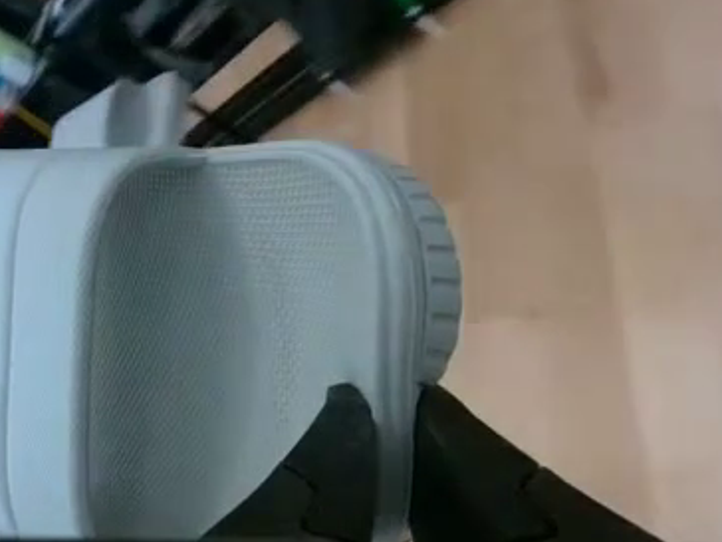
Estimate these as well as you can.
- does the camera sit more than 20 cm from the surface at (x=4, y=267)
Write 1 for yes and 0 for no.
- 0
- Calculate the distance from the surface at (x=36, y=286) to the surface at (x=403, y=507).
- About 7.7 cm
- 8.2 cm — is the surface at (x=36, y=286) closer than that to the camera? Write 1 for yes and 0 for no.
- 0
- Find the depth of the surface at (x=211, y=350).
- About 12.7 cm
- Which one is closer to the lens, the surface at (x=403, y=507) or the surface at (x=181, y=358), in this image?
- The surface at (x=403, y=507)
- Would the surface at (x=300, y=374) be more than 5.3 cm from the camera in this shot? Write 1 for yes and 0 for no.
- 1
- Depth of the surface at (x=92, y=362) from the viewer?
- About 11.3 cm
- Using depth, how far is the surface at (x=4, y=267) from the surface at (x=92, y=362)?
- About 2.6 cm
